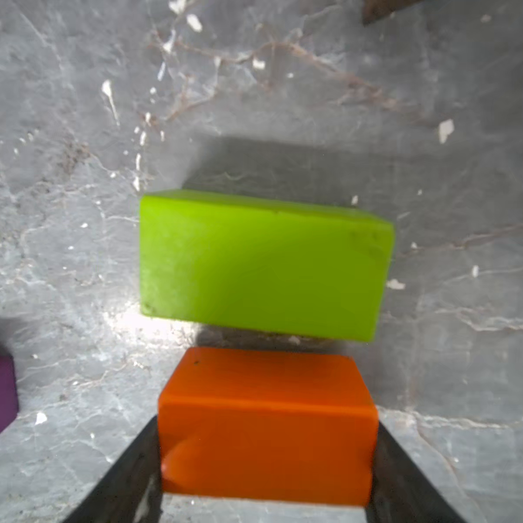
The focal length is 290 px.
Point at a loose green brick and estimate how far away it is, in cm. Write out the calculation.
Location: (265, 267)
Endpoints: (140, 251), (386, 279)
Span in pixels = sqrt((386 - 140)^2 + (279 - 251)^2) = 248 px
Real span ≈ 5.9 cm
Depth = focal length * real span / span in pixels = 290 * 5.9 / 248 = 6.9 cm
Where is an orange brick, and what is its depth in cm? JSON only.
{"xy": [267, 426], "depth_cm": 8.1}
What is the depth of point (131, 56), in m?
0.086
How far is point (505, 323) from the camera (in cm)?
10.4
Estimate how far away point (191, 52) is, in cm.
8.5
